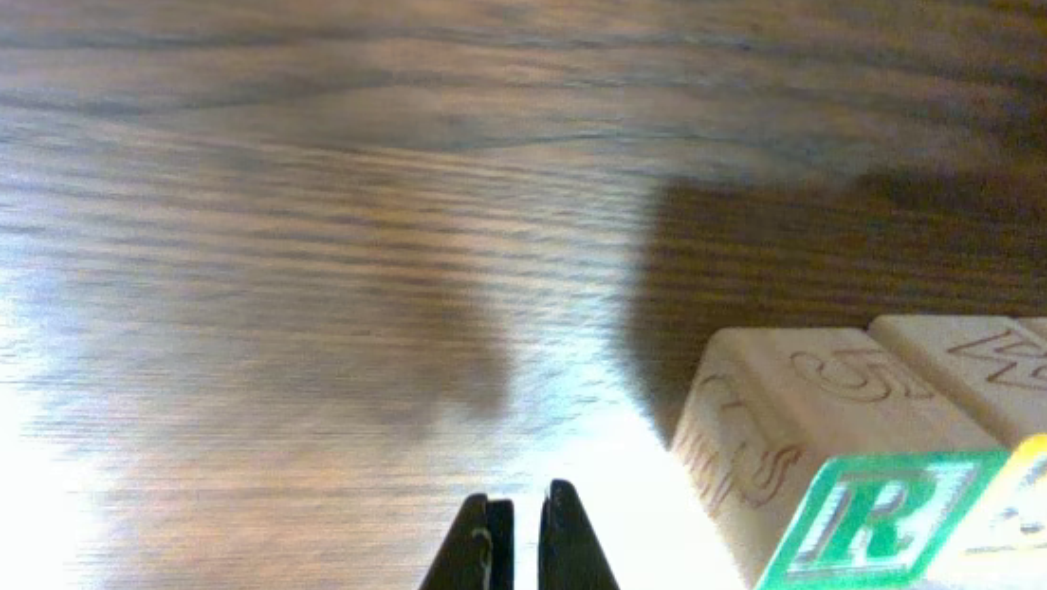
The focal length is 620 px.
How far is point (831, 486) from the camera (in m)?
0.080
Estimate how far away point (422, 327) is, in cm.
9.2
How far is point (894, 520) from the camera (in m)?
0.086
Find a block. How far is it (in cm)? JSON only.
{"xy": [841, 465], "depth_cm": 7.8}
